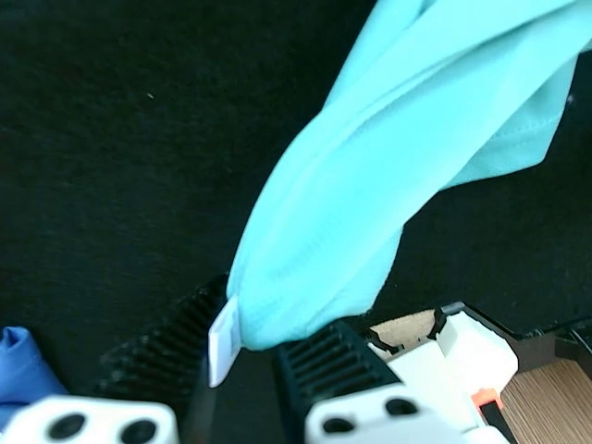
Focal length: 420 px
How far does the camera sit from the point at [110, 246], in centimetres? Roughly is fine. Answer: 18 cm
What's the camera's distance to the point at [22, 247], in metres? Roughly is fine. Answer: 0.18 m
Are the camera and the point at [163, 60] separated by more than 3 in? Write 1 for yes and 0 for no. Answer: 1
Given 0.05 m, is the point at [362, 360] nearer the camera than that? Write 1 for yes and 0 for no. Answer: 0
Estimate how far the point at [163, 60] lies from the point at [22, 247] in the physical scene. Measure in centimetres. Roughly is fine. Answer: 10 cm
